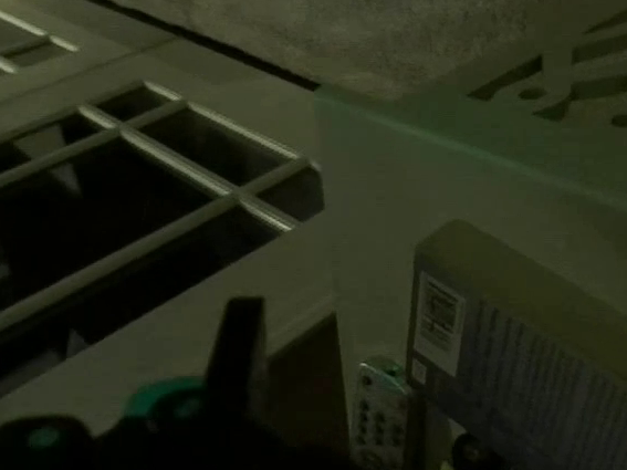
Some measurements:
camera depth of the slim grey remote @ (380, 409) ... 507mm.
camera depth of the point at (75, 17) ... 1977mm.
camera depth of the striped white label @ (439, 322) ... 402mm.
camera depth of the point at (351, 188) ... 454mm.
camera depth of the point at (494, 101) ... 440mm.
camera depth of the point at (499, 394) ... 391mm.
